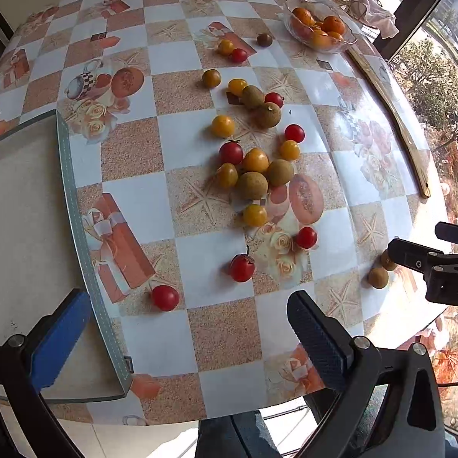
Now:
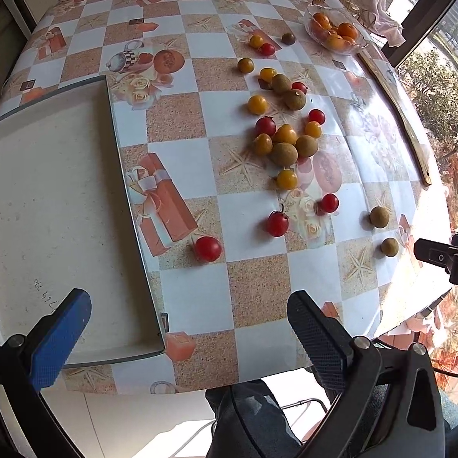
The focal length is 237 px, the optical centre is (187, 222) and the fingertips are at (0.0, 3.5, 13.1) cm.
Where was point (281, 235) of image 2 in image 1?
[246, 279]
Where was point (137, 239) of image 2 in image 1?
[93, 289]
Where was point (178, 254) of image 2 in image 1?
[136, 301]
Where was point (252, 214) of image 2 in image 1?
[215, 257]
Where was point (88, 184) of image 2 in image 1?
[47, 230]
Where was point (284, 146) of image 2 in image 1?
[250, 176]
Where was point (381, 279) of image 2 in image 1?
[367, 313]
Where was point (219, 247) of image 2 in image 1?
[175, 296]
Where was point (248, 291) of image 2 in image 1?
[211, 336]
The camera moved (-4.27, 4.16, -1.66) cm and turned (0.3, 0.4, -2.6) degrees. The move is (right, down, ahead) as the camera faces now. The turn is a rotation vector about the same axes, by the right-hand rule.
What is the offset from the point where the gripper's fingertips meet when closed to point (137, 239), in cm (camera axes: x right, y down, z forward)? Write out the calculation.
Same point in image 1: (93, 289)
Lens distortion: too large to triangulate
Depth ≈ 21.0 cm
Right of the camera ≈ -4.6 cm
Down from the camera ≈ 1.5 cm
Offset = (right, down, depth) - fingertips = (-4.6, 1.5, 21.0) - (0.0, 3.5, 13.1) = (-4.6, -2.0, 7.9) cm
Between the fingers? no
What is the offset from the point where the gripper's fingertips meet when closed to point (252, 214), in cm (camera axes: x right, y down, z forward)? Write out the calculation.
Same point in image 1: (215, 257)
Lens distortion: small
With the camera's turn undone = (215, 257) rotated by (-0.3, -0.4, 2.6) degrees = (212, 259)
Shift in y = 259 - 214 = 45 px
Pixels from centre = 259 - 222 = 37 px
Depth = (focal length · move down - pixels from centre · move ahead) / shift = (237 · 4.16 - 37 · (-1.66)) / 45 = (985.92 - (-61.42)) / 45 = 1047.34 / 45 = 23.3 cm
Right of the camera ≈ 6.6 cm
Down from the camera ≈ -0.8 cm
Offset = (right, down, depth) - fingertips = (6.6, -0.8, 23.3) - (0.0, 3.5, 13.1) = (6.6, -4.3, 10.2) cm
Between the fingers? no
